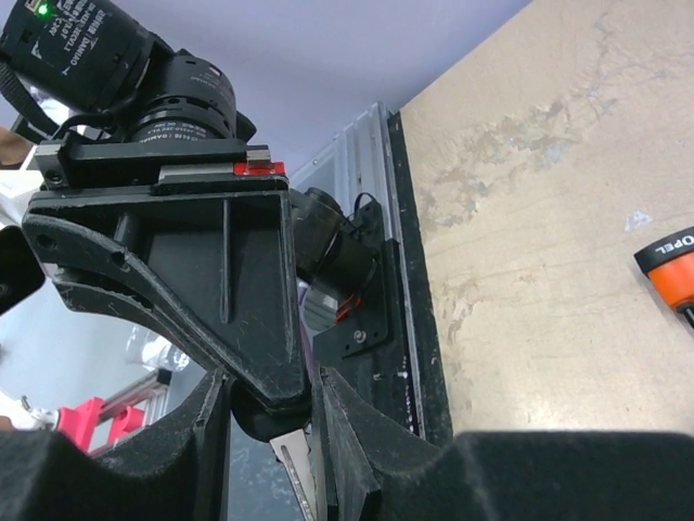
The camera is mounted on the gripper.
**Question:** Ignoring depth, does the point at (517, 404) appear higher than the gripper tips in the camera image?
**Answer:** No.

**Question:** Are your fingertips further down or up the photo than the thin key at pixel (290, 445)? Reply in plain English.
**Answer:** In the photo, the fingertips appear further up.

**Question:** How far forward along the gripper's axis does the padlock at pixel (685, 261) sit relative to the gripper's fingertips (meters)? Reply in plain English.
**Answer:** In the gripper's forward direction, the gap from the tips to the padlock at pixel (685, 261) measures 0.117 meters.

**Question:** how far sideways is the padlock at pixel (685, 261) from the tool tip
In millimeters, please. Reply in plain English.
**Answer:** The arm's lateral step to align the jaws with the padlock at pixel (685, 261) is 253 millimeters to the right.

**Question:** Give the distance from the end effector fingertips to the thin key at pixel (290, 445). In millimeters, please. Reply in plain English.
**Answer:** The thin key at pixel (290, 445) is located 32 millimeters from the end effector's fingertips.

